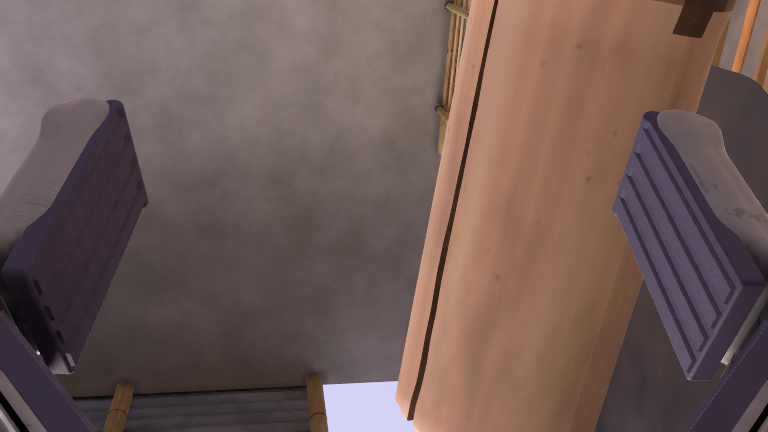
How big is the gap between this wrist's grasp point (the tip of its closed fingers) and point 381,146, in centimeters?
286.2

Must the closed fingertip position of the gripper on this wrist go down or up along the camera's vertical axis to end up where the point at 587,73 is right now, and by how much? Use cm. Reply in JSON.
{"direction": "up", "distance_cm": 2.9}

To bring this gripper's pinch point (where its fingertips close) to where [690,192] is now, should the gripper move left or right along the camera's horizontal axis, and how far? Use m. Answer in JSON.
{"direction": "right", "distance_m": 0.050}

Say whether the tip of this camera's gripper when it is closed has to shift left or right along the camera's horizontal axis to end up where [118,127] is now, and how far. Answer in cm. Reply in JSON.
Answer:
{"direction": "left", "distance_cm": 4.7}

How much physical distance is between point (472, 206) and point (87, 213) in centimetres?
13.6

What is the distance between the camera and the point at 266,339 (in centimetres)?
328.2

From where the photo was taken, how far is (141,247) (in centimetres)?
299.3

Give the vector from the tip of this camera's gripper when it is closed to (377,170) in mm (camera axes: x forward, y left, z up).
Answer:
(2889, 28, 188)

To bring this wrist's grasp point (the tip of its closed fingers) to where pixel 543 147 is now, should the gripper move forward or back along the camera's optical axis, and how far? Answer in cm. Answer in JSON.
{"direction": "forward", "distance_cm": 7.0}

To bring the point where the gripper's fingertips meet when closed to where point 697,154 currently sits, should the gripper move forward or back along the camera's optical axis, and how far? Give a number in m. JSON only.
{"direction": "back", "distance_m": 0.019}

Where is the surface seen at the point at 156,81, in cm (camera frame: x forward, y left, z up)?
(272.3, 89.9, 53.2)

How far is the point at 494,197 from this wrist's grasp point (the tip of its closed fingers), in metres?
0.09

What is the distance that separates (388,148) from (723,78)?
103.80 inches

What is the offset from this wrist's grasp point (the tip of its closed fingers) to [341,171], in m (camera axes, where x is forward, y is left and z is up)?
(2.864, 0.185, 0.182)

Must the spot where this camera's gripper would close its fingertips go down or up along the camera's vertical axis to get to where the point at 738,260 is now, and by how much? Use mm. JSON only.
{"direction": "down", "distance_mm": 18}

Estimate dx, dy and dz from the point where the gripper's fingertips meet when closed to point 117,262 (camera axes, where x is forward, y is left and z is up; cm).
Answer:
(-1.1, 4.8, -2.0)

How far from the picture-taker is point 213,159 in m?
2.89

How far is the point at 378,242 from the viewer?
3.17 metres

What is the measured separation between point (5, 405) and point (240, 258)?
3.08m

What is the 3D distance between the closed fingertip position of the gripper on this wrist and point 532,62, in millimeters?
85
